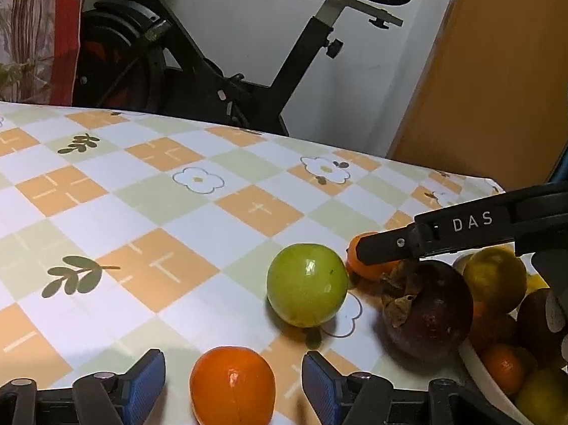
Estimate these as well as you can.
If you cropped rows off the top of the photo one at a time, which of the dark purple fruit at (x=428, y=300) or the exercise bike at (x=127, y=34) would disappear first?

The exercise bike

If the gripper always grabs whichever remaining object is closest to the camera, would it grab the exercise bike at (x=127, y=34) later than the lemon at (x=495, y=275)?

Yes

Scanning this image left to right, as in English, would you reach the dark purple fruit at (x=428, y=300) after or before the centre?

After

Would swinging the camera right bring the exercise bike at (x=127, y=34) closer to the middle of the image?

No

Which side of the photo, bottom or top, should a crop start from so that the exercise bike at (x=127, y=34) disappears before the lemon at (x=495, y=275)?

Top

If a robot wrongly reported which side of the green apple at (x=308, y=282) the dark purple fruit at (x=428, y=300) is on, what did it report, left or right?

Left

